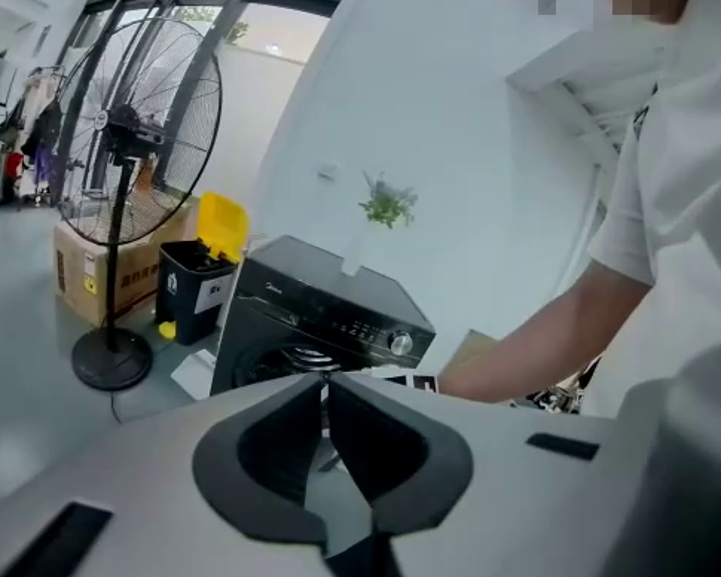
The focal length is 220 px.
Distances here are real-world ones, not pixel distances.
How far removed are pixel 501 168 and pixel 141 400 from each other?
2275 mm

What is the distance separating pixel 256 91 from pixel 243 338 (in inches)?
65.18

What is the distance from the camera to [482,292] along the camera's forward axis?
1467 mm

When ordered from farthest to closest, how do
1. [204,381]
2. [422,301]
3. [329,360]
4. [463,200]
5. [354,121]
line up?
1. [422,301]
2. [463,200]
3. [354,121]
4. [204,381]
5. [329,360]

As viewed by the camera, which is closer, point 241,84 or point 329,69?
point 329,69

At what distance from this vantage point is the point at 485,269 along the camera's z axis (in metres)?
1.41

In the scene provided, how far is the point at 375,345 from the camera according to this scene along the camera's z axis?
2.055ft

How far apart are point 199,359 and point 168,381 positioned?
0.20 metres

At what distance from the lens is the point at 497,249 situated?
4.514ft

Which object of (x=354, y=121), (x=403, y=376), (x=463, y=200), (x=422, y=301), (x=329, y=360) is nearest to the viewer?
(x=403, y=376)

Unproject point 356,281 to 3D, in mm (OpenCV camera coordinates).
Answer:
(-15, -23, 765)

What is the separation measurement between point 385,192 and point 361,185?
0.55m

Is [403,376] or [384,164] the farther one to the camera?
[384,164]

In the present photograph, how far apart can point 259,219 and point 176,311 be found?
2.325 feet

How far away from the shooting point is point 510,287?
1.49 metres

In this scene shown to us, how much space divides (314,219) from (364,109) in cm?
69.2

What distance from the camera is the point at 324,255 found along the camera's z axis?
0.92m

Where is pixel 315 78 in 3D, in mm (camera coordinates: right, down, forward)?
(-210, -1185, 941)

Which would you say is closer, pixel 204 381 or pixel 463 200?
pixel 204 381

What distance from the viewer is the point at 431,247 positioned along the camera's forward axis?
1319 millimetres

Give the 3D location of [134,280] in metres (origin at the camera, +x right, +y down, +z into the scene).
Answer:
(-1.258, -0.020, 0.891)

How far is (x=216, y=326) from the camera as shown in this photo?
4.193ft

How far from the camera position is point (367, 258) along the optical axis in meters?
1.30
